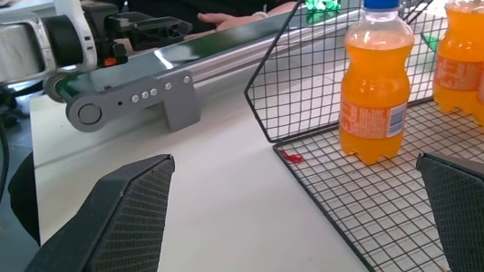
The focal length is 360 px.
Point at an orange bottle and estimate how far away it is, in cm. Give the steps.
Location: (381, 41)
Opposite edges: (347, 71), (407, 76)
Apparent span = sqrt((407 - 347)**2 + (76 - 71)**2) = 60 px
True span ~ 5.0 cm
Depth = focal length * true span / apparent span = 360 * 5.0 / 60 = 30.0 cm
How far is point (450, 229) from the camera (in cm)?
8.5
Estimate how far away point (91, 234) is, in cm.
6.1
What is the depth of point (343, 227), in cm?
28.3
